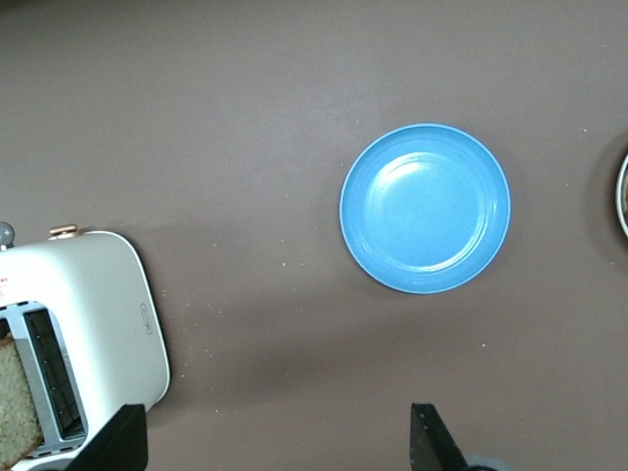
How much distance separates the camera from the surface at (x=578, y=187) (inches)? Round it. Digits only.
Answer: 21
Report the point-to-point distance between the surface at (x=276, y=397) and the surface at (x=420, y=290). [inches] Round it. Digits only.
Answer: 9
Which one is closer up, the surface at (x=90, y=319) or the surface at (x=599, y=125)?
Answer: surface at (x=90, y=319)
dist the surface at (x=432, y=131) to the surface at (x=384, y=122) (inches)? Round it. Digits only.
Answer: 2
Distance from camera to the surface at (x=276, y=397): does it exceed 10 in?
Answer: yes
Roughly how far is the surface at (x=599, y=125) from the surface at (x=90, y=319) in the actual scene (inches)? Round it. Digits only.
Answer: 24
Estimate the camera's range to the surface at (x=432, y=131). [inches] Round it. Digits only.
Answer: 21
